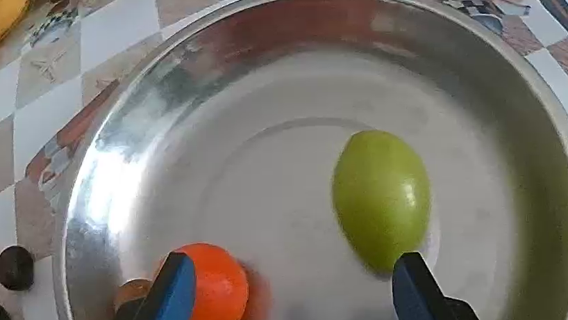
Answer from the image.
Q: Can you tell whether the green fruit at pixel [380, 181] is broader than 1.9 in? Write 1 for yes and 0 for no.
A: 0
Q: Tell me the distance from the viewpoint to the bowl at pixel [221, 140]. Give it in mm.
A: Somewhere near 216 mm.
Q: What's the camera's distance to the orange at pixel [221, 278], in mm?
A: Around 157 mm.
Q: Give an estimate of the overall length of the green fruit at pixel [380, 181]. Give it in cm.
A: 5.3 cm end to end.
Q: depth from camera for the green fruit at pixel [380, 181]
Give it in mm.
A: About 145 mm from the camera.
